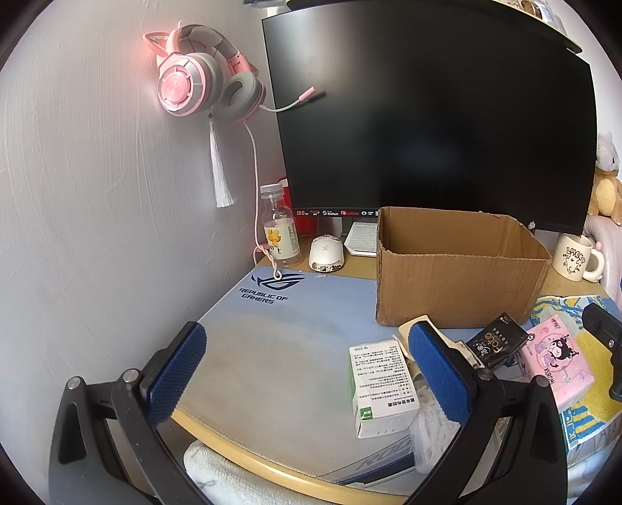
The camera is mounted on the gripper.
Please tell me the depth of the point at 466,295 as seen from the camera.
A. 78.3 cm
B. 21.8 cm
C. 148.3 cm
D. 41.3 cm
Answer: B
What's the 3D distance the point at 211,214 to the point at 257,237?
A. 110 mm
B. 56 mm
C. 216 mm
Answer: A
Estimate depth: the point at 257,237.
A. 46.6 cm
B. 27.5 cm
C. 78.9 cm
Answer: A
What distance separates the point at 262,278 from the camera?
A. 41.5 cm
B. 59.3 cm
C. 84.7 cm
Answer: A
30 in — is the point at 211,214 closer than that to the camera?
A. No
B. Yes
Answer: B
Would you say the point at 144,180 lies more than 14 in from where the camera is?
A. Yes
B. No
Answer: B
